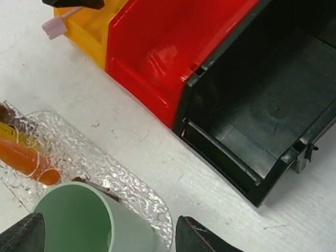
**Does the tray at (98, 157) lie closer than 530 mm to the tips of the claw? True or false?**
True

